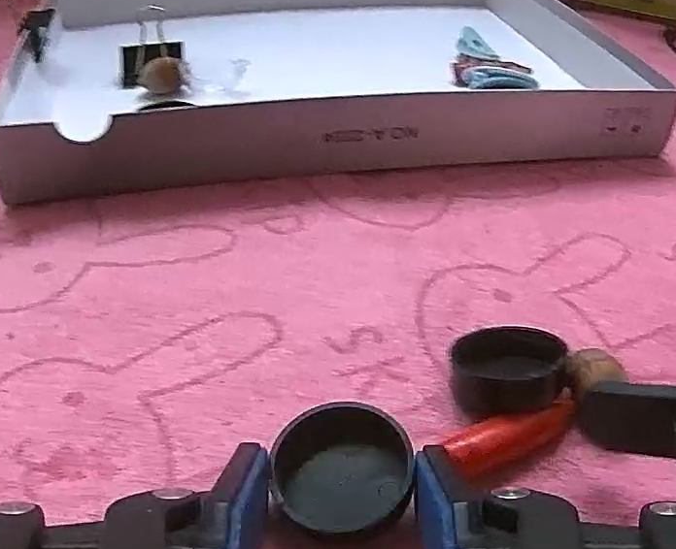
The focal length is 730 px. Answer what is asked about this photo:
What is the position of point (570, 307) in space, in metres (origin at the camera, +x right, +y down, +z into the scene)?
(0.078, 0.011, 0.235)

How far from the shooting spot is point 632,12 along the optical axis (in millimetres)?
514

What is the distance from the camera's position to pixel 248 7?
0.454 metres

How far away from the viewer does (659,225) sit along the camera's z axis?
27.9 centimetres

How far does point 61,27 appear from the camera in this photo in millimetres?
423

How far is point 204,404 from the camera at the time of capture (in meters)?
0.194

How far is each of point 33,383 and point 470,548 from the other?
5.69 inches

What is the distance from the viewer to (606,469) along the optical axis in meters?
0.182

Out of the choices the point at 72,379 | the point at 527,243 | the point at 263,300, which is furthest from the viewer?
the point at 527,243

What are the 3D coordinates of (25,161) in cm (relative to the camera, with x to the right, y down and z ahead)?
(-11.8, -4.3, 25.4)

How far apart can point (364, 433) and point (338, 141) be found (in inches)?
5.71

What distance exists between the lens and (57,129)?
24.9cm

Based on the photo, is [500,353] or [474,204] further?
[474,204]

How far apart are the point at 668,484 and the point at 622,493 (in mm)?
15

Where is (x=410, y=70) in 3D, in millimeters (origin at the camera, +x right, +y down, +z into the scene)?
(39, -112, 386)

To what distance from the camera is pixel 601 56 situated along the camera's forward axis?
0.365 meters

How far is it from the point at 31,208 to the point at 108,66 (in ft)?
0.456

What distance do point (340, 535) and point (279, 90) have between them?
0.826 ft

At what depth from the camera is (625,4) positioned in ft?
1.673

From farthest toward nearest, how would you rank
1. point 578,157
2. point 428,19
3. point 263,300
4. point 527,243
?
1. point 428,19
2. point 578,157
3. point 527,243
4. point 263,300

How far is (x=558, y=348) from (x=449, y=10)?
1.149 feet

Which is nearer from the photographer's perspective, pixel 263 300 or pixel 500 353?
pixel 500 353

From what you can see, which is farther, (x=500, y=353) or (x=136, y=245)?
(x=136, y=245)
